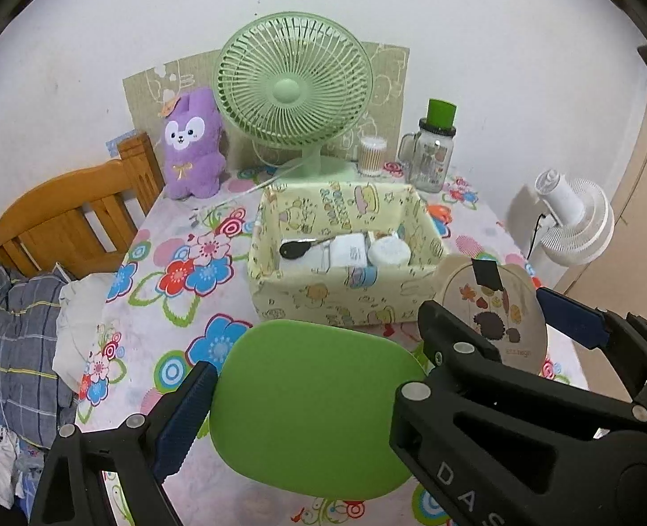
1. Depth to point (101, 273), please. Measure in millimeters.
464 mm
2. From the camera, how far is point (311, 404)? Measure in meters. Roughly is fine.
0.10 m
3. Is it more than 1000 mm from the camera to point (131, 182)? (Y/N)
N
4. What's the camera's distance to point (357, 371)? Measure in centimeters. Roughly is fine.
10 cm
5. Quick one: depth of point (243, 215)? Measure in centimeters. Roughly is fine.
46 cm
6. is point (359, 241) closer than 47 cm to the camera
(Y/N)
Y
